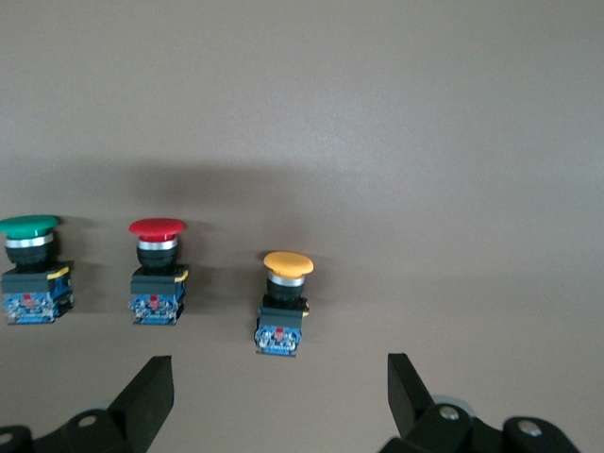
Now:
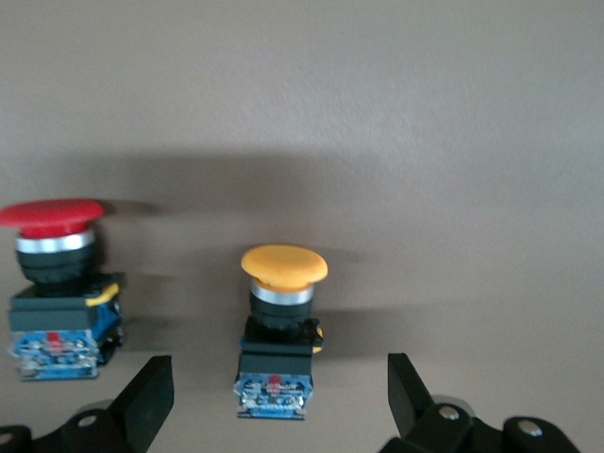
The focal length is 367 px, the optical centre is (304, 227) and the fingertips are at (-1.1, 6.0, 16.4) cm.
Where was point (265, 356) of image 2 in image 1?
[274, 316]
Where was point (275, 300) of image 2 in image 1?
[282, 283]
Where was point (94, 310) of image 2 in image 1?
[177, 285]
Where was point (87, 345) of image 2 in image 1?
[172, 304]
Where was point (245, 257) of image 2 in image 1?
[266, 257]
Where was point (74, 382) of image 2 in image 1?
[162, 326]
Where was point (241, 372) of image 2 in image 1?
[259, 324]
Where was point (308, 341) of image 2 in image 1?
[300, 309]
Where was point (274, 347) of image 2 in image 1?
[280, 311]
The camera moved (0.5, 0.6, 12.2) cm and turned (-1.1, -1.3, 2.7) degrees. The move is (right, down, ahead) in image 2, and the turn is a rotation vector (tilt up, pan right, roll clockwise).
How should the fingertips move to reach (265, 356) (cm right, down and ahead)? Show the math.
Match in image 1: (274, 316)
Lens distortion: small
Without the rotation = (274, 316) rotated by (1.1, 1.3, -2.7) degrees = (287, 310)
Shift in y = 310 - 356 = -46 px
Pixels from centre = 310 - 227 = 83 px
Depth = (focal length * move down - pixels from centre * move ahead) / shift = (367 * 0.6 - 83 * 12.2) / (-46) = (220.2 - 1012.6) / (-46) = -792.4 / (-46) = 17.2 cm
Right of the camera = (x - centre x) * depth / focal length = (265 - 304) * 17.2 / 367 = -1.8 cm
Down from the camera = (y - centre y) * depth / focal length = (356 - 227) * 17.2 / 367 = 6.0 cm
From the fingertips = (right, down, depth) - fingertips = (-1.8, 6.0, 17.2) - (-1.1, 6.0, 16.4) = (-0.7, 0.0, 0.8) cm
Is that point where the fingertips would close? maybe
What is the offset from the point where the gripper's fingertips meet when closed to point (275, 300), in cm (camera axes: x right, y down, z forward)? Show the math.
Match in image 1: (282, 283)
Lens distortion: small
Without the rotation = (282, 283) rotated by (1.1, 1.3, -2.7) degrees = (293, 277)
Shift in y = 277 - 300 = -23 px
Pixels from centre = 277 - 227 = 50 px
Depth = (focal length * move down - pixels from centre * move ahead) / shift = (367 * 0.6 - 50 * 12.2) / (-23) = (220.2 - 610) / (-23) = -389.8 / (-23) = 16.9 cm
Right of the camera = (x - centre x) * depth / focal length = (275 - 304) * 16.9 / 367 = -1.3 cm
Down from the camera = (y - centre y) * depth / focal length = (300 - 227) * 16.9 / 367 = 3.4 cm
From the fingertips = (right, down, depth) - fingertips = (-1.3, 3.4, 16.9) - (-1.1, 6.0, 16.4) = (-0.2, -2.6, 0.5) cm
Is that point where the fingertips would close? no
